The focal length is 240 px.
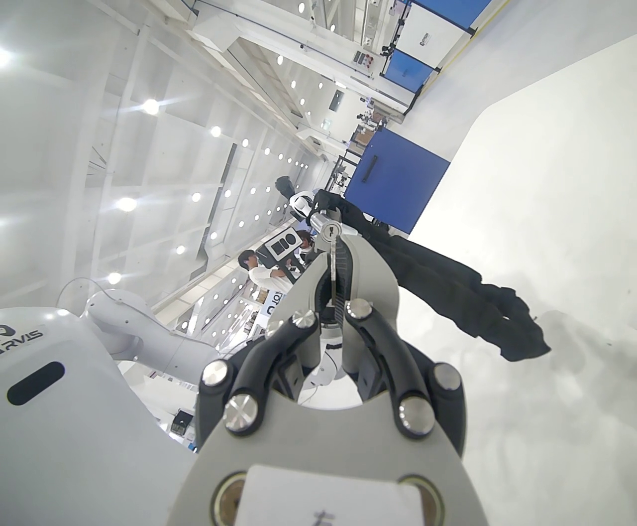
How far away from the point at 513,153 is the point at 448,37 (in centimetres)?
474.6

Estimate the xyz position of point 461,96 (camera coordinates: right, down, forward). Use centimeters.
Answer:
(167.5, -182.7, 275.9)

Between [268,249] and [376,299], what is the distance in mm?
254

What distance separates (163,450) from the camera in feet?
1.052

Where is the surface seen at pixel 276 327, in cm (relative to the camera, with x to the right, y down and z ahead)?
(-1.6, 2.8, 8.6)

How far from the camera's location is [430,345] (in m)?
0.380

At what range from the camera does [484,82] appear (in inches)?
89.07

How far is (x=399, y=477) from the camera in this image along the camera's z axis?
48mm

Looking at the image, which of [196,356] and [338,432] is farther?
[196,356]

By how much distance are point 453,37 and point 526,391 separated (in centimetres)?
508.9

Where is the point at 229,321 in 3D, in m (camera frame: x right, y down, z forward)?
(-2.084, 1.625, 5.387)

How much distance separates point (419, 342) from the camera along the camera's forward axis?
15.96 inches

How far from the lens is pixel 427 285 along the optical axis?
0.192m

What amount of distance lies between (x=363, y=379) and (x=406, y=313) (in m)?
0.448

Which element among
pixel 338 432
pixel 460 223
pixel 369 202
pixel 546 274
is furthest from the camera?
pixel 369 202

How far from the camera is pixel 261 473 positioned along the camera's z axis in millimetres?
47

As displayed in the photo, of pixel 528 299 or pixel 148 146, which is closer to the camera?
pixel 528 299

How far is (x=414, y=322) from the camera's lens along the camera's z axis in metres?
0.453

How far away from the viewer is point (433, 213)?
62.8 centimetres

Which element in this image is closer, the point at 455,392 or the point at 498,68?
the point at 455,392

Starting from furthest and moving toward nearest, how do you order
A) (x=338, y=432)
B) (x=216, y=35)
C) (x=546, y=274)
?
(x=216, y=35), (x=546, y=274), (x=338, y=432)

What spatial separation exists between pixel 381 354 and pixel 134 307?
23.28 inches

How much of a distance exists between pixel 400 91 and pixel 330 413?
5989mm
